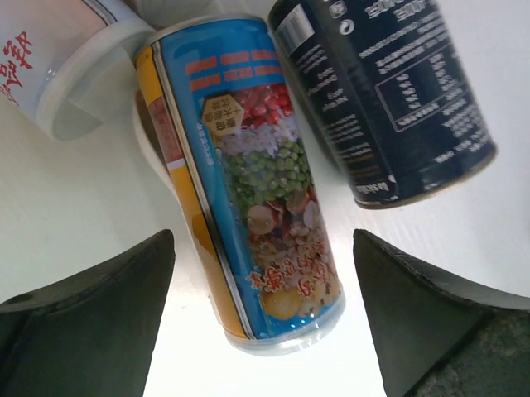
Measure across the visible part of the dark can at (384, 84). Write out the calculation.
Real size ~ 8.3 cm
Endpoints: (306, 117), (457, 55)
Apparent size = sqrt((457 - 306)**2 + (117 - 55)**2) = 163 px
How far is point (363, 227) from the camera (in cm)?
21.3
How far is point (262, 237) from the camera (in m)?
0.134
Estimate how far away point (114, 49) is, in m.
0.122
